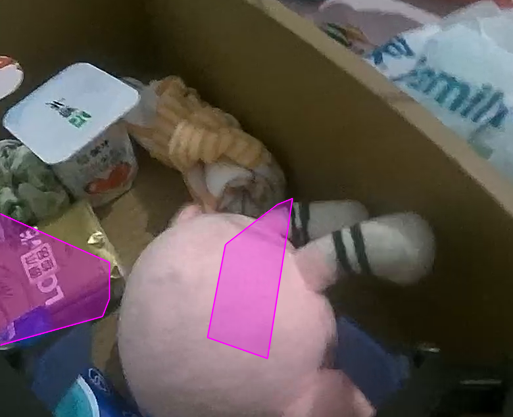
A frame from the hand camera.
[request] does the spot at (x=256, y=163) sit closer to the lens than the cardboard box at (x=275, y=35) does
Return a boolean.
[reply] False
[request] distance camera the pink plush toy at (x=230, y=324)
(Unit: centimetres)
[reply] 16 cm.
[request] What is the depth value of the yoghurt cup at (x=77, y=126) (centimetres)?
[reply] 24 cm.
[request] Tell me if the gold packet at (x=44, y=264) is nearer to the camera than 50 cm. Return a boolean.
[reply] True
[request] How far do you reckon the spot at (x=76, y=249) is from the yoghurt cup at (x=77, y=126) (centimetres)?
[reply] 6 cm.
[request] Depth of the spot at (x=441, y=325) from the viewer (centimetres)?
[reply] 19 cm.
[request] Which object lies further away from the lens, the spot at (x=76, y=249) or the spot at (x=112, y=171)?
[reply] The spot at (x=112, y=171).
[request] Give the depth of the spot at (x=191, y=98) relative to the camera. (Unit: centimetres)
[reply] 27 cm.
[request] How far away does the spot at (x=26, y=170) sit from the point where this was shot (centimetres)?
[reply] 27 cm.
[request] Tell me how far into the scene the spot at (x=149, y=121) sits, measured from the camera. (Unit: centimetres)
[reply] 27 cm.
